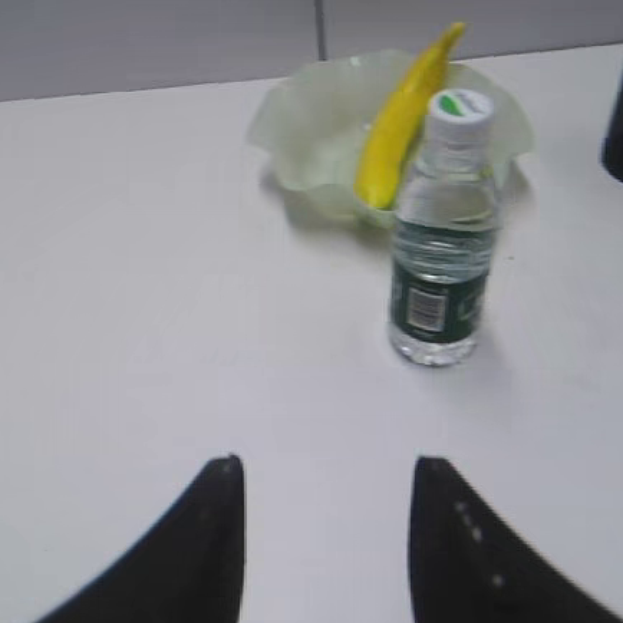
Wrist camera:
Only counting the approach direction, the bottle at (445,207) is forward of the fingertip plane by twenty-seven centimetres.
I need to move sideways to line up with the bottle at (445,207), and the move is seven centimetres right.
